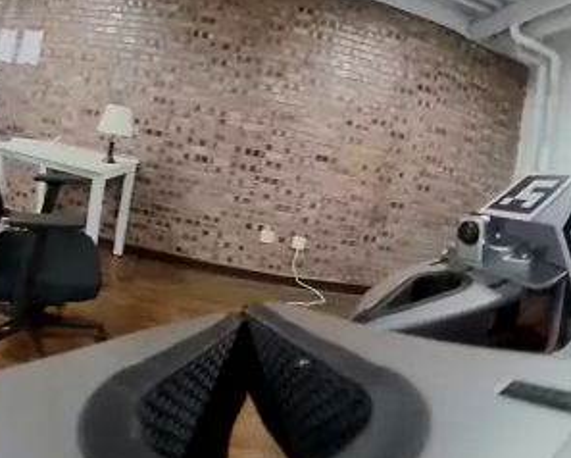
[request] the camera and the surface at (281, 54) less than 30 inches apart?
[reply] no
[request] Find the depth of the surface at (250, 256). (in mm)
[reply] ~2206 millimeters
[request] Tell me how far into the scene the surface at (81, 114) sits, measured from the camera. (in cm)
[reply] ~167.9 centimeters
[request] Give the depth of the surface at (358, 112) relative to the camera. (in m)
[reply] ~2.003 meters
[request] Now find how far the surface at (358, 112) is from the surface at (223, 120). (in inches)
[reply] ~39.0 inches
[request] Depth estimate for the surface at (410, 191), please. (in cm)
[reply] ~225.4 centimeters
